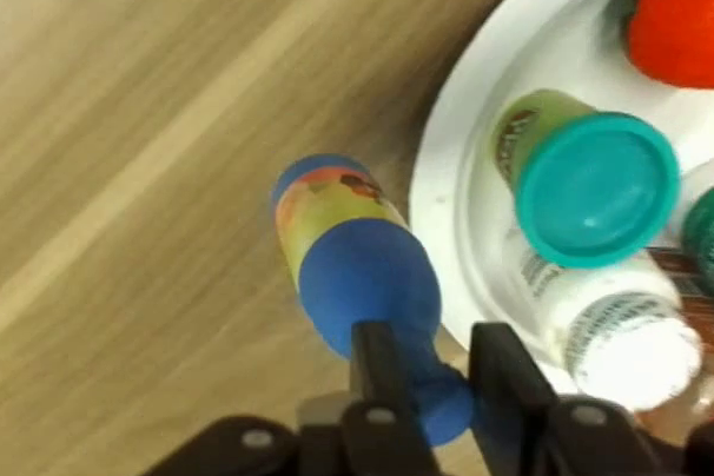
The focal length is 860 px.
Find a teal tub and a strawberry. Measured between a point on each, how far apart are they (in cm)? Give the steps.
Teal tub: pixel (597, 187), depth ≈ 27.1 cm
Strawberry: pixel (711, 11), depth ≈ 25.6 cm
Difference in the image plane ≈ 5.8 cm
Depth difference = 27.1 - 25.6 = 1.5 cm
Total distance = sqrt(difference in the image plane^2 + depth difference^2) = sqrt(5.8^2 + 1.5^2) = 6.0 cm
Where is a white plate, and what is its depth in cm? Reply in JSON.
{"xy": [442, 176], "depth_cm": 30.4}
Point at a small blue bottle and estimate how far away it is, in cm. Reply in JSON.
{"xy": [365, 273], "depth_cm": 19.0}
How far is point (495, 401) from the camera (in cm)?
15.2
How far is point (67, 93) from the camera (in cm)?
30.1
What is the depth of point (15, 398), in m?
0.375
